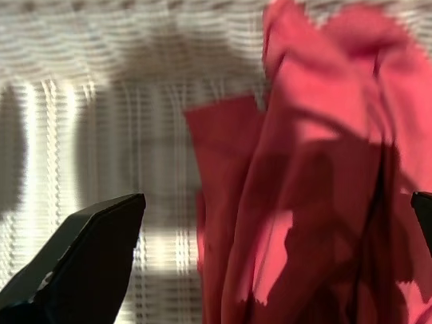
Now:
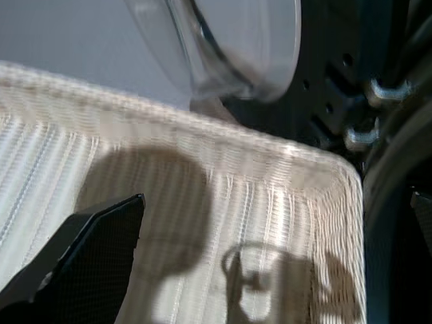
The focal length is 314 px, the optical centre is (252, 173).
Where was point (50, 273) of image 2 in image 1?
on the gripper
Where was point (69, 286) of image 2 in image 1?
on the gripper
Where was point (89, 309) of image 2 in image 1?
on the gripper
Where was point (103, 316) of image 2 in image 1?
on the gripper
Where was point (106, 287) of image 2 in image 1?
on the gripper
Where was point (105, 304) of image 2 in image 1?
on the gripper
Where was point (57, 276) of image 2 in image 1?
on the gripper
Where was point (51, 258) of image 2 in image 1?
on the gripper
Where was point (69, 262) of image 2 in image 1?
on the gripper
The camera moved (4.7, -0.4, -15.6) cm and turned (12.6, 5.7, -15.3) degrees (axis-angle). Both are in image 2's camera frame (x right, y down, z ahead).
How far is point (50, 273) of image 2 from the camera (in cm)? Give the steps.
In image 1: it moves with the camera, so can't triangulate
Estimated depth ≈ 6.2 cm
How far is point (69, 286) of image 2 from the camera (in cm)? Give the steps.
In image 1: it moves with the camera, so can't triangulate
Estimated depth ≈ 6.6 cm
